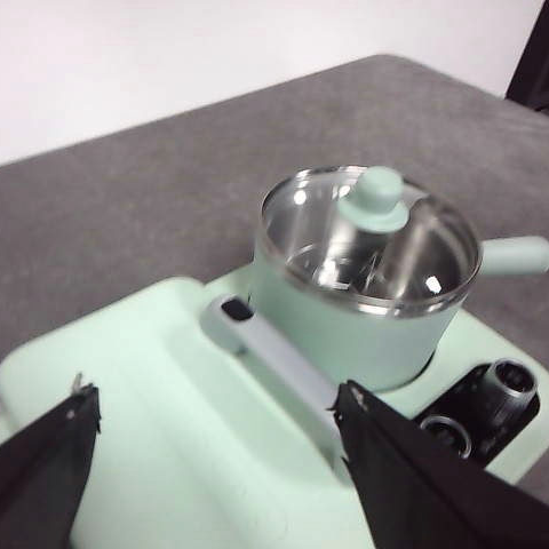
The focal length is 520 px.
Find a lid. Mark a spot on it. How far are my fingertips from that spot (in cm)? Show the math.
Where the fingertips would meet: pixel (224, 400), depth ~ 12.3 cm
Lid: pixel (388, 260), depth ~ 43.8 cm
Forward = object depth - fingertip depth = 43.8 - 12.3 = 31.5 cm
Right of the fingertips ~ 14.1 cm
Down from the fingertips ~ -4.2 cm
Total distance = sqrt(forward**2 + right**2 + down**2) = sqrt(31.5**2 + 14.1**2 + (-4.2)**2) = 34.8 cm
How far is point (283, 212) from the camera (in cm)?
40.6
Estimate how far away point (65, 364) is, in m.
0.346
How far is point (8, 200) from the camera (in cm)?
62.5
